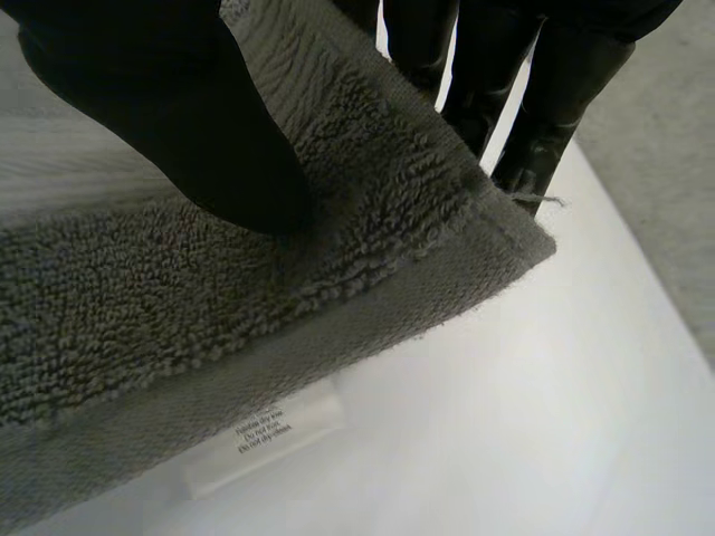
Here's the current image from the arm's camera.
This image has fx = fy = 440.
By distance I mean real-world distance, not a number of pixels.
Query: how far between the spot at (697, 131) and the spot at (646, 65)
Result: 0.095 m
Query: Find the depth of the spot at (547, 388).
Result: 0.356 m
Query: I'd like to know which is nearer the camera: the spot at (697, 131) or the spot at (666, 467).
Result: the spot at (666, 467)
